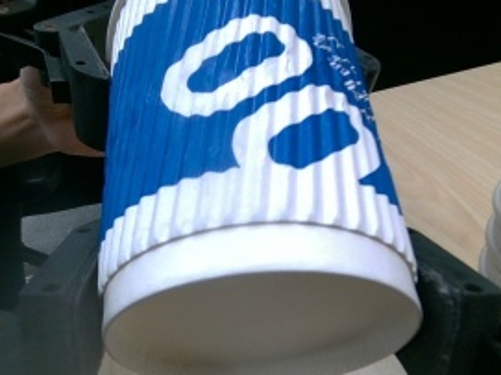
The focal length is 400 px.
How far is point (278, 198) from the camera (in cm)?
6.2
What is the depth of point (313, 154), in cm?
6.6
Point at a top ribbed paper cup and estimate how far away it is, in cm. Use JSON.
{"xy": [257, 270], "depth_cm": 5.9}
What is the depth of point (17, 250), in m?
0.435
